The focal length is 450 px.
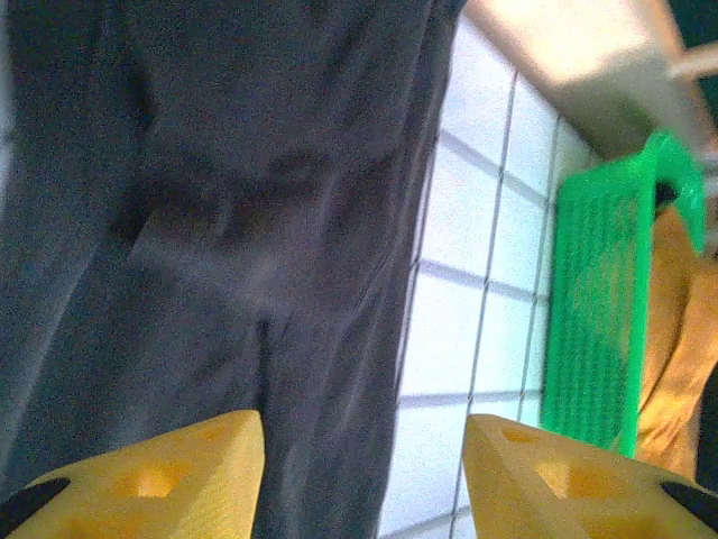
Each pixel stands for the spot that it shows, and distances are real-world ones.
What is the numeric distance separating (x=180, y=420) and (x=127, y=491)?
0.499 ft

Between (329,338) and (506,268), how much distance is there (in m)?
0.219

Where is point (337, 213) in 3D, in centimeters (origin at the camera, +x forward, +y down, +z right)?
(25.7, -3.4, -1.1)

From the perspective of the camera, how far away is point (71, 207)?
0.172 meters

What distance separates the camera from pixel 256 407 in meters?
0.235

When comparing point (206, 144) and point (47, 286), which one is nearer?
point (47, 286)

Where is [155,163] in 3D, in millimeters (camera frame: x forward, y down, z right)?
(190, -47, -87)

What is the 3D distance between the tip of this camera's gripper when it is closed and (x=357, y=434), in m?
0.208

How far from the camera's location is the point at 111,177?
181 millimetres

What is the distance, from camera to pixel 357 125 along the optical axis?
26.3 cm

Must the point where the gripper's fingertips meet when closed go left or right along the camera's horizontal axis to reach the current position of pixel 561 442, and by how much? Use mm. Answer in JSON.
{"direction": "right", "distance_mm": 34}

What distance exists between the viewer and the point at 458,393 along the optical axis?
370mm

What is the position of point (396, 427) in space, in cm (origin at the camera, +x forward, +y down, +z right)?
(31.7, 11.1, 2.8)

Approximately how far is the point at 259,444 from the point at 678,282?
1.544 ft

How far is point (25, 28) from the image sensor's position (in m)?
0.154

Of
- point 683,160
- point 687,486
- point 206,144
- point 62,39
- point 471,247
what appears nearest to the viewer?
point 687,486

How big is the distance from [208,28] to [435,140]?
7.13 inches

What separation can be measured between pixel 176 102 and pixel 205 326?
0.102 m

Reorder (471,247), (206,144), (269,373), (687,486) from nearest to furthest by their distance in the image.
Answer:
(687,486)
(206,144)
(269,373)
(471,247)

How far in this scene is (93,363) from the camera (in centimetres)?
18.1

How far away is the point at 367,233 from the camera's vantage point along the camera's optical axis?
26.8 centimetres

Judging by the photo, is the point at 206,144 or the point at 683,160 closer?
the point at 206,144

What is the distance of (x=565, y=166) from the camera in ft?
1.617

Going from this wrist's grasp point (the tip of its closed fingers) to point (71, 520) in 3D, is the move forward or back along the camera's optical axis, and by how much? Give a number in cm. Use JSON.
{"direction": "back", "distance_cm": 3.7}

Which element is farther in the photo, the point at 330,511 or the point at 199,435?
the point at 330,511

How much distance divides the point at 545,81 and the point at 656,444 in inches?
15.02

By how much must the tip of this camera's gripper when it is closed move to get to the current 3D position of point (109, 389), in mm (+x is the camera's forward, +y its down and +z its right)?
(91, 15, -105)
